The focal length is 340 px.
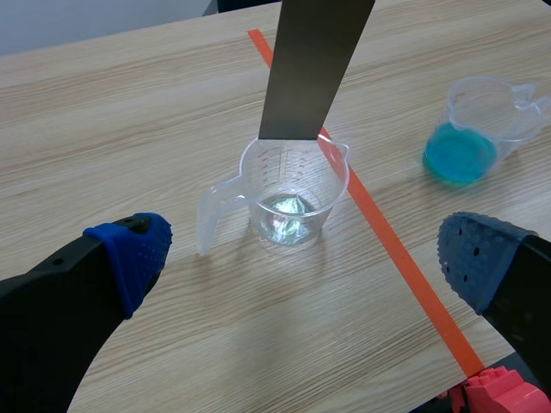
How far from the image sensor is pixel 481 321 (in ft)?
1.037

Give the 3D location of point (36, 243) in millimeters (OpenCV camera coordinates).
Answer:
(-243, 31, 337)

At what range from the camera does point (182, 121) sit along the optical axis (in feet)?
1.396

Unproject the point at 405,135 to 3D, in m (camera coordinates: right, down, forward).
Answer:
(0.163, -0.099, 0.430)

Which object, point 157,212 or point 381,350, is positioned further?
point 157,212

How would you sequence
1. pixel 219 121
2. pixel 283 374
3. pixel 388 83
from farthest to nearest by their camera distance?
pixel 388 83 → pixel 219 121 → pixel 283 374

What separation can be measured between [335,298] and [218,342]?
0.115m

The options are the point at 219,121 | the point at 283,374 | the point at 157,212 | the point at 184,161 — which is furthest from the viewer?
the point at 219,121

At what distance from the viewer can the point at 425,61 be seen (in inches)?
19.94

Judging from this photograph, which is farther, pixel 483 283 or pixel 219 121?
pixel 219 121

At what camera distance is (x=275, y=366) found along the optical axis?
29.3cm

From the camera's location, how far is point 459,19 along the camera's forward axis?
56.7 cm

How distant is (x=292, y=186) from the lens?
1.218ft

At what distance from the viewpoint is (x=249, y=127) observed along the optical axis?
1.396 ft

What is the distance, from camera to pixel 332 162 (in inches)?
12.18

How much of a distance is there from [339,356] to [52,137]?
0.407 metres

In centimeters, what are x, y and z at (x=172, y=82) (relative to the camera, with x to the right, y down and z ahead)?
(-14.4, -17.9, 46.0)

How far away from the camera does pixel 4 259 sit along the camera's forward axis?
32.8cm

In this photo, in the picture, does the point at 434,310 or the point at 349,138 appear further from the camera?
the point at 349,138

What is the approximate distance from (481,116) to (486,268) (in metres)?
0.379

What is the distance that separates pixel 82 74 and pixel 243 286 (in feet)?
1.230

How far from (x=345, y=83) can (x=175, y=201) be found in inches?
11.38

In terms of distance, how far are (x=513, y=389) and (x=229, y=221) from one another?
0.288 metres
